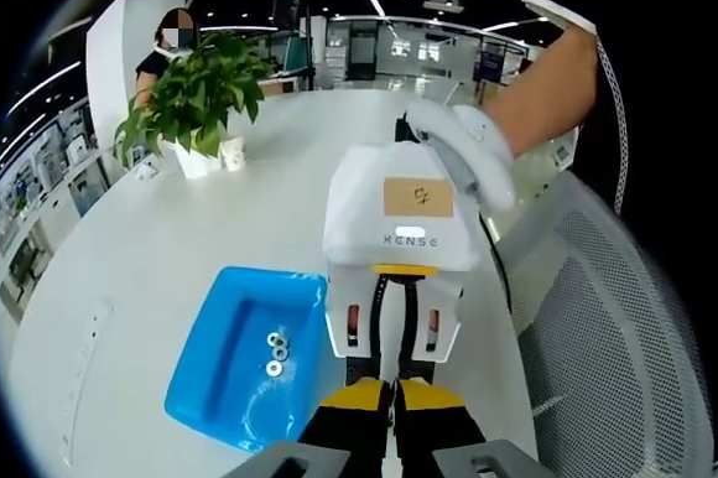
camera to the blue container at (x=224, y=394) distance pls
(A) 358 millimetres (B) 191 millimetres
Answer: B
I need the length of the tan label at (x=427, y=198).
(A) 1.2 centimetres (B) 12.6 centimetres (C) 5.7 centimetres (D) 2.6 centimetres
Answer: D
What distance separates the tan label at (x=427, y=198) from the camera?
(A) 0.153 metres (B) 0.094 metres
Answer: B
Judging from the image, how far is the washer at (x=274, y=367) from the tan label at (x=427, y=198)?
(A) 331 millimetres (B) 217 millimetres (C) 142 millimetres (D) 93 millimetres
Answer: B
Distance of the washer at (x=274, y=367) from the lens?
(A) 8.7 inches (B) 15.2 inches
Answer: A
